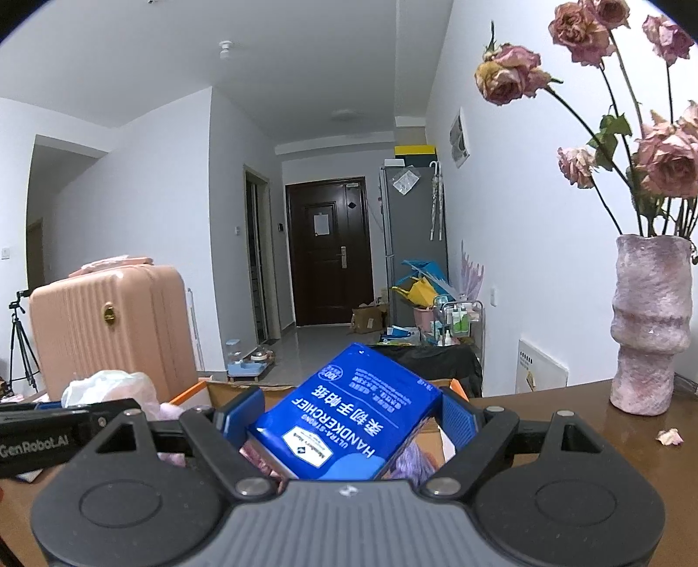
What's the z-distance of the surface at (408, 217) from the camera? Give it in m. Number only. 2.747
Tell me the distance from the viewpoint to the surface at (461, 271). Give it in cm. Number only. 228.5
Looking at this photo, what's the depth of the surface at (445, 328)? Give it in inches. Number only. 75.4
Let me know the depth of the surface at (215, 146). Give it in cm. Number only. 244.5
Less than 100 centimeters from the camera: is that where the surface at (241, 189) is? no
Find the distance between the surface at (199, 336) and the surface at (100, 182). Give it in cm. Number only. 205.9
